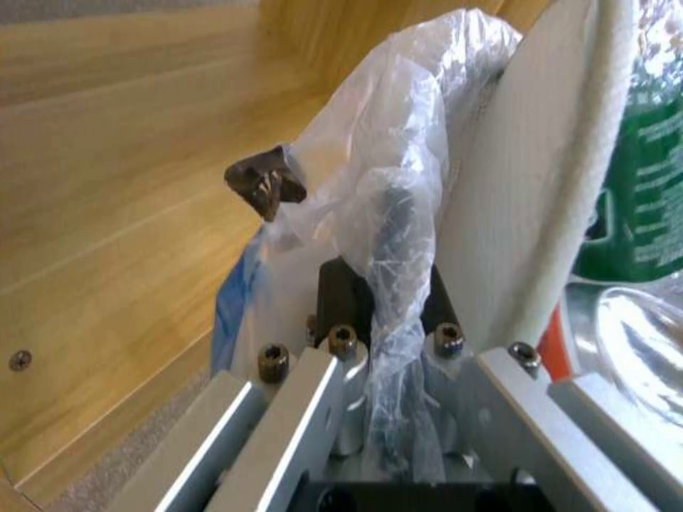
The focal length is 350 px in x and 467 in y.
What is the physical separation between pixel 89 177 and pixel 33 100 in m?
0.104

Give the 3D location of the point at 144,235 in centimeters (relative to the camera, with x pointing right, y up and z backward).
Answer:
(-21.9, 2.0, -38.5)

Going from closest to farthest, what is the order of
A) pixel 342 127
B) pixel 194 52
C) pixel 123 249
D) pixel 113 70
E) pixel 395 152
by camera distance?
pixel 395 152, pixel 342 127, pixel 123 249, pixel 113 70, pixel 194 52

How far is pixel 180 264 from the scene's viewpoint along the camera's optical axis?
0.387 m

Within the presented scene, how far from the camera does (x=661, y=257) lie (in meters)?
0.155

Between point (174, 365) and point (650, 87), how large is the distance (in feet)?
1.259

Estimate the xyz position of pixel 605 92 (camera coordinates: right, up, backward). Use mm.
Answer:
(80, 38, -104)

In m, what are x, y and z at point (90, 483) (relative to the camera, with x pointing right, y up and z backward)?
(-0.251, -0.169, -0.345)

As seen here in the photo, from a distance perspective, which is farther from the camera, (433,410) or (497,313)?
(497,313)

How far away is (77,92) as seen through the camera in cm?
43.3

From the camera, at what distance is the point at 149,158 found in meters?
0.432

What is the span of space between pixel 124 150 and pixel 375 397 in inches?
17.52

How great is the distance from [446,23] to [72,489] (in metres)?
0.437

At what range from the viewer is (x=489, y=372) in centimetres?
8.2

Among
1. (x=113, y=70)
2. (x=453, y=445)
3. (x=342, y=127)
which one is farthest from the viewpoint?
(x=113, y=70)

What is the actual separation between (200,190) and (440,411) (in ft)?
1.353

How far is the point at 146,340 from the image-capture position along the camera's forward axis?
33.8 cm

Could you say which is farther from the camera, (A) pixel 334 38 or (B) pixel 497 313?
(A) pixel 334 38

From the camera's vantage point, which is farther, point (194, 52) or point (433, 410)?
point (194, 52)

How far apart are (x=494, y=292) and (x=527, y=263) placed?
0.045 feet

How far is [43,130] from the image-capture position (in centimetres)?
39.2

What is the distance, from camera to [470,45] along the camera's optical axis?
0.138 meters

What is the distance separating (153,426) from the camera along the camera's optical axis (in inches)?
15.18
